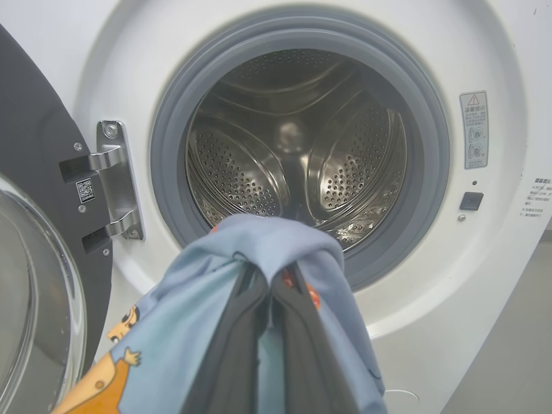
How far is the point at column 291, row 116 from me, looking through this camera? -> The point at column 291, row 116 sits about 600 mm away.
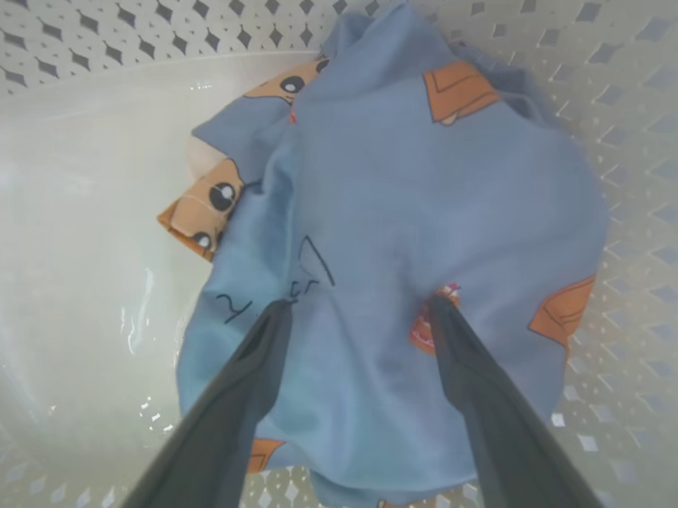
How far is the point at column 19, row 345 from me, looking through this camera? -> The point at column 19, row 345 sits about 171 mm away.
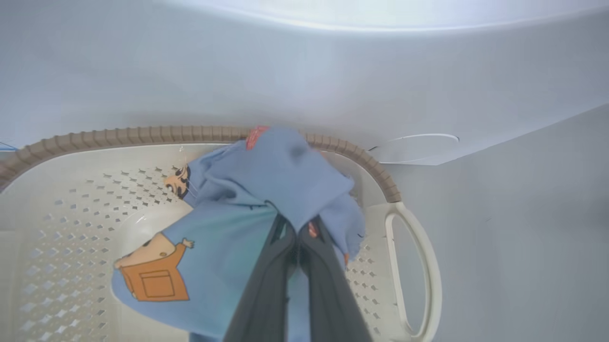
How far is the point at column 65, row 175 from me, looking through this camera? -> The point at column 65, row 175 sits about 158 mm away.
